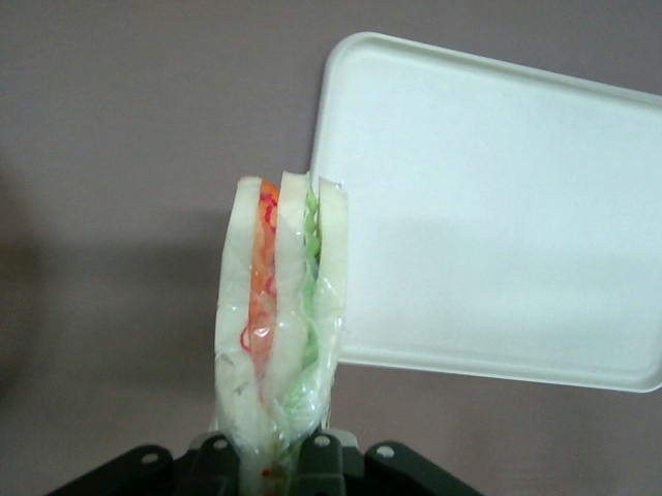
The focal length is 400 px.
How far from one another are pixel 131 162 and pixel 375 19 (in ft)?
0.731

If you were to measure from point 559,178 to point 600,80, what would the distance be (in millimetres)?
92

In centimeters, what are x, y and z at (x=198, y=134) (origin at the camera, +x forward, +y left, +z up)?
(31.2, 10.6, 9.3)

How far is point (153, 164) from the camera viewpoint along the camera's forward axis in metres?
0.310

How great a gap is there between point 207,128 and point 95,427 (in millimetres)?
257

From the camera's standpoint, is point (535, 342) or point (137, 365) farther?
point (535, 342)

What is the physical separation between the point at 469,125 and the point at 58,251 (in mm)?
344

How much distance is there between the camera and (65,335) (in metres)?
0.315

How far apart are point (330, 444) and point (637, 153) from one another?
0.395 metres

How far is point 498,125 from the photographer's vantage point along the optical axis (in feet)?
1.111

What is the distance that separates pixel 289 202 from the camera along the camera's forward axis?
0.145 metres

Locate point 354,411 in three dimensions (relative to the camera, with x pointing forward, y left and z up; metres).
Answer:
(0.350, -0.018, -0.139)

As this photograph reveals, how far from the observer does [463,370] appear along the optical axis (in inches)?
14.09

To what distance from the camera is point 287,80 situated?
315 mm

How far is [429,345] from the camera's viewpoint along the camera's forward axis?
0.352 metres

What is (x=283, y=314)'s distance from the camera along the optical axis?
0.131 m

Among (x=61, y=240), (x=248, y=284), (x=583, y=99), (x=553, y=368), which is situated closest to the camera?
(x=248, y=284)

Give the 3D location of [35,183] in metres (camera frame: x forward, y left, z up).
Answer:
(0.300, 0.225, 0.053)

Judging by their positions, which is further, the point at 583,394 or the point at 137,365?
the point at 583,394

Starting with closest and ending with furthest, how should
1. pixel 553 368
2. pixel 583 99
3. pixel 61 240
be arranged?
pixel 61 240 → pixel 583 99 → pixel 553 368

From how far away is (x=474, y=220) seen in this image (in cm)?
34.5

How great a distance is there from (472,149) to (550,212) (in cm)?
9.3
